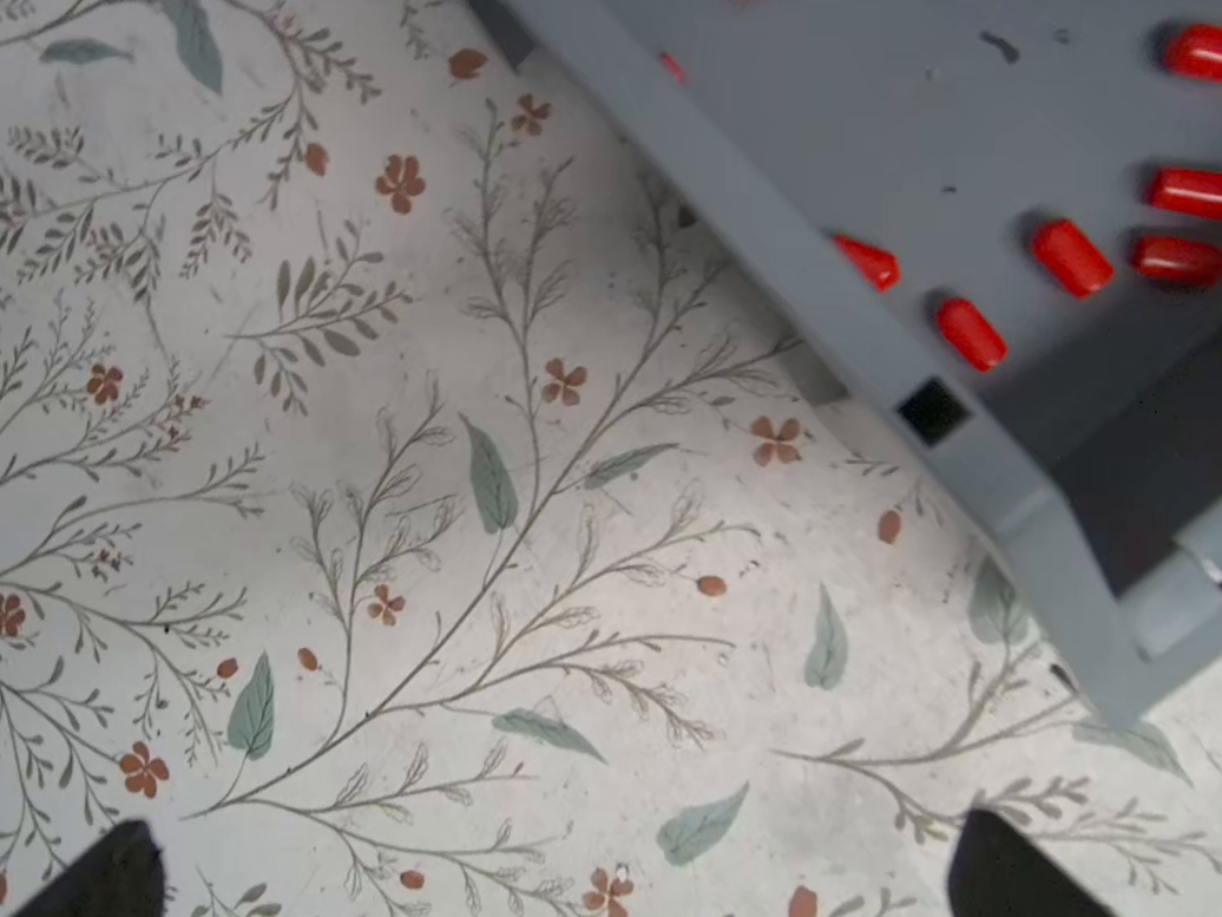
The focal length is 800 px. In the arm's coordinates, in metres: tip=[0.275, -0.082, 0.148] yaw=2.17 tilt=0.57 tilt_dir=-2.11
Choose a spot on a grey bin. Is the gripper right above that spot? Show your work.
Grey bin: at (932, 97)
Going straight down, the gripper lands at: (667, 617)
Offset right in the image: about 0.071 m
Offset up in the image: about 0.131 m
Image right, in the arm's axes = (cos(yaw), sin(yaw)) = (cos(2.17), sin(2.17)) = (-0.564, 0.826)
Image up, in the arm's axes = (-sin(yaw), cos(yaw)) = (-0.826, -0.564)
Move = offset right * image right + offset up * image up = 0.071 * (-0.564, 0.826) + 0.131 * (-0.826, -0.564) = (-0.148, -0.015) m
Goal = tip + move = (0.275, -0.082) + (-0.148, -0.015) = (0.127, -0.097) m
Length of the move = sqrt((-0.148)^2 + (-0.015)^2) = 0.149 m
Lined up (within 0.02 m)? 0.149 >= 0.02, so no
